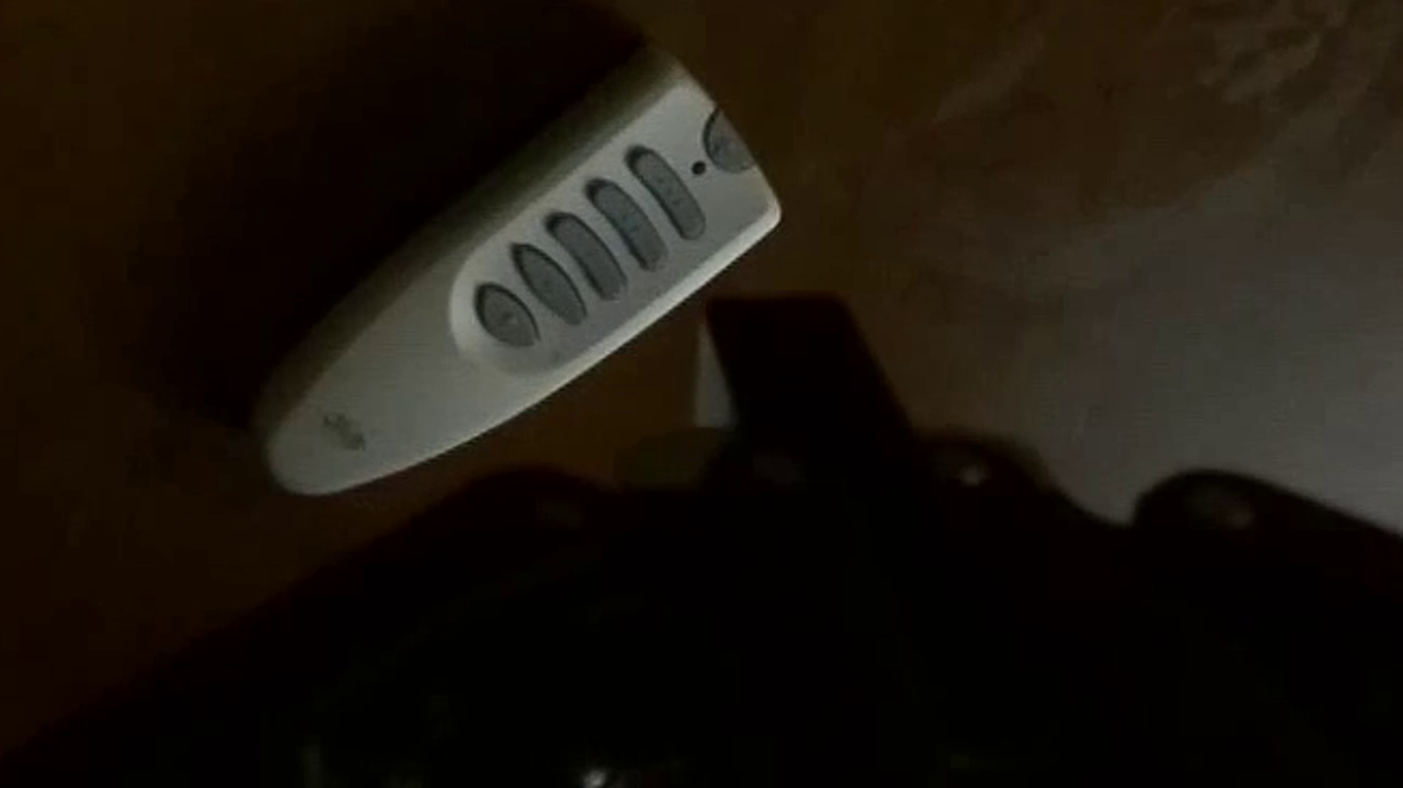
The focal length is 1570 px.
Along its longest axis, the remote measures five inches.
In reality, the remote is two inches wide.
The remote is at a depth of fourteen inches.
